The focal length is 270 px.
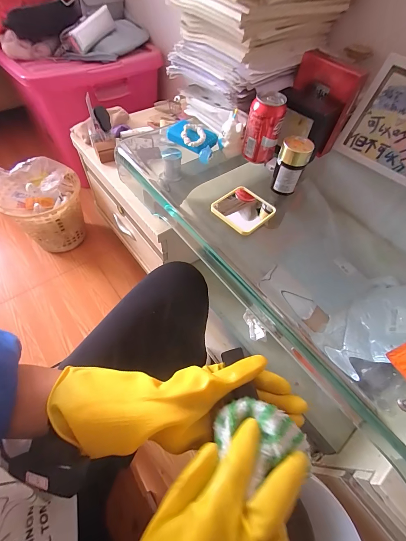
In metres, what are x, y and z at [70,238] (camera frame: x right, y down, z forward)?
(-0.481, -0.117, 0.964)

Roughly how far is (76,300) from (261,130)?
2.518 ft

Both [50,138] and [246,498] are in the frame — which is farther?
[50,138]

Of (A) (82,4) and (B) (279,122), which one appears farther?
(A) (82,4)

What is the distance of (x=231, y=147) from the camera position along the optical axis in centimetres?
53.7

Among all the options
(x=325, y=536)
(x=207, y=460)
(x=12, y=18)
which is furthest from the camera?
(x=12, y=18)

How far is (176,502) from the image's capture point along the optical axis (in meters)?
0.229

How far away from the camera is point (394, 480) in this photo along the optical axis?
380 millimetres

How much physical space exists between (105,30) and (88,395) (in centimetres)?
117.9

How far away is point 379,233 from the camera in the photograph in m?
0.637

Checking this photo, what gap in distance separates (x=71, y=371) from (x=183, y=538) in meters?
0.194

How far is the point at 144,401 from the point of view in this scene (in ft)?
0.881

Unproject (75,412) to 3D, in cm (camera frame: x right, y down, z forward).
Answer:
(-12.8, 14.1, 26.5)

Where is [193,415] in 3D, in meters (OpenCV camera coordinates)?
(-0.009, 0.143, 0.262)

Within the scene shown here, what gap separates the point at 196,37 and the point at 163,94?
567 mm

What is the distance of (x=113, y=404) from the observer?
0.268 metres

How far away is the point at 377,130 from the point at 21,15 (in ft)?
3.848

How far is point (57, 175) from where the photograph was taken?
0.879 metres

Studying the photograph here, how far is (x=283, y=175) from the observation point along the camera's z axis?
0.464 metres

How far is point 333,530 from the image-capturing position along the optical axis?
478 mm

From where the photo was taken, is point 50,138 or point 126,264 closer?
point 126,264

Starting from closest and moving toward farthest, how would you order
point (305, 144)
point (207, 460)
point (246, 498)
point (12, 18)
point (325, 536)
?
point (246, 498), point (207, 460), point (305, 144), point (325, 536), point (12, 18)

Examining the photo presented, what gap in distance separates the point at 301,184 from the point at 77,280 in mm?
797
